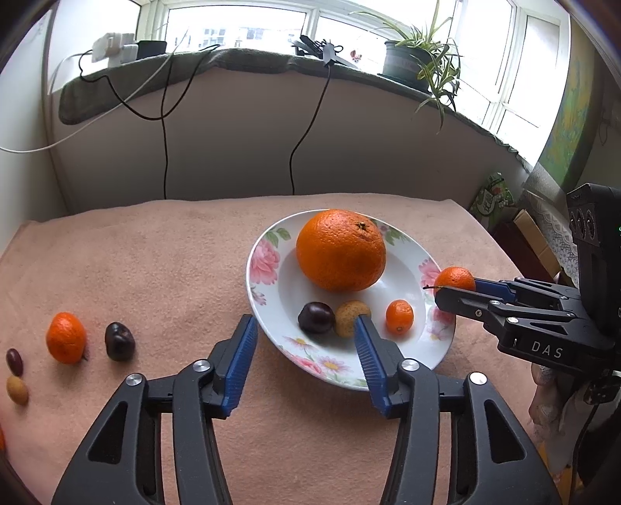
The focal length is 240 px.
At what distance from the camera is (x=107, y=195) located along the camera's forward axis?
321 mm

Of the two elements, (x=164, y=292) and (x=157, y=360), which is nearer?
(x=157, y=360)

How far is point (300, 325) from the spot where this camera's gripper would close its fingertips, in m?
0.032

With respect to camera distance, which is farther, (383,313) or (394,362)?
(383,313)

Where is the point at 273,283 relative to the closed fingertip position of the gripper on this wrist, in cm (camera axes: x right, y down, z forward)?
(-2.4, -1.6, 4.6)

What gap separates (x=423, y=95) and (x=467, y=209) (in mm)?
508

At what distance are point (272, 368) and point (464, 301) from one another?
14.0cm

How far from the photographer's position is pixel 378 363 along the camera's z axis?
0.079 meters

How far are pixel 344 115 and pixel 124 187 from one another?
0.421 metres

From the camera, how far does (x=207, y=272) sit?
0.195m

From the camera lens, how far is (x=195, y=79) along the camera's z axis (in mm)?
254

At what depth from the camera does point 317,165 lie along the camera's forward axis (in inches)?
16.89

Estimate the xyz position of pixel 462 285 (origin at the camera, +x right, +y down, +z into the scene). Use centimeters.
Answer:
(11.9, 2.1, 15.3)

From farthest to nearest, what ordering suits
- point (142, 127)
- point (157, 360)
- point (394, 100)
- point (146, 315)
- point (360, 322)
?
point (394, 100), point (142, 127), point (146, 315), point (157, 360), point (360, 322)

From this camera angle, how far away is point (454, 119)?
1.413 ft

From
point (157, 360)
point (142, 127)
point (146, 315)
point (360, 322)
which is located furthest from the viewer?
point (142, 127)

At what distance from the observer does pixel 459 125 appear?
1.468ft

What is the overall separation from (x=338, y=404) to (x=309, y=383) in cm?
2.5

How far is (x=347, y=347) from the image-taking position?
0.163 metres

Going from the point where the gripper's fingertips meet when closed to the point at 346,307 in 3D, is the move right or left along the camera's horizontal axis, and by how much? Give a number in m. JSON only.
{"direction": "right", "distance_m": 0.029}

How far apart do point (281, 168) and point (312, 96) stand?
0.142 meters

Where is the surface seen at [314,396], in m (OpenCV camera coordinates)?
(0.006, 0.091, 0.138)

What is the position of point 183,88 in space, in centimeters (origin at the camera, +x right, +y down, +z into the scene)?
(-18.6, -25.7, 25.7)

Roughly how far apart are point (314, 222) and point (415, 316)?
11.6 centimetres

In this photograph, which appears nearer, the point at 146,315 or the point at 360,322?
the point at 360,322

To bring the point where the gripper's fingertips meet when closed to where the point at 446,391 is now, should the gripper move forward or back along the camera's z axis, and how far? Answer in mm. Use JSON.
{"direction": "back", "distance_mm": 67}

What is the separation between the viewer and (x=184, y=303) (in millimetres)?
168
